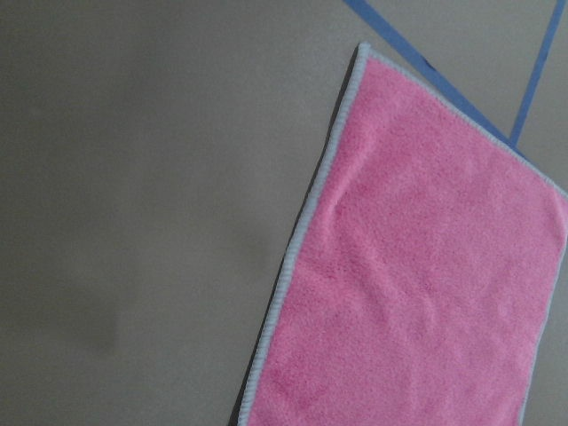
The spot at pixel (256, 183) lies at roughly 21.0 centimetres from the camera.
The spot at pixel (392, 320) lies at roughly 25.3 centimetres from the camera.
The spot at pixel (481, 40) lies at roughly 27.9 centimetres from the camera.
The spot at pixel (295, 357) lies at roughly 22.3 centimetres from the camera.
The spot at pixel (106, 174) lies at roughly 17.7 centimetres from the camera.
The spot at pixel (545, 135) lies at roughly 31.9 centimetres from the camera.
